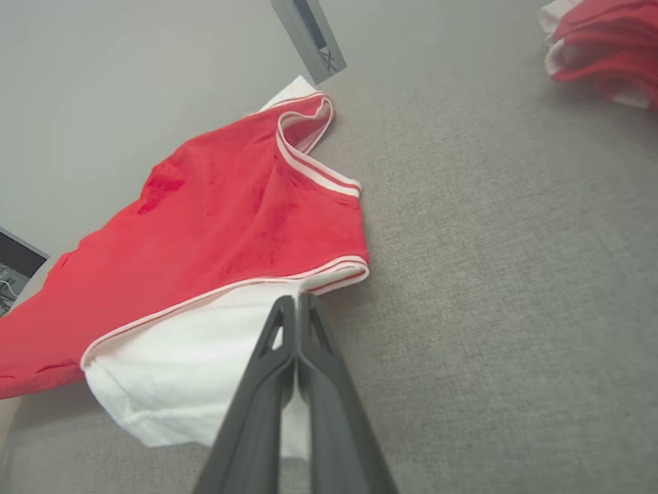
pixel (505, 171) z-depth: 20 cm
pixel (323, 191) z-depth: 25 cm
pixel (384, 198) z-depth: 23 cm
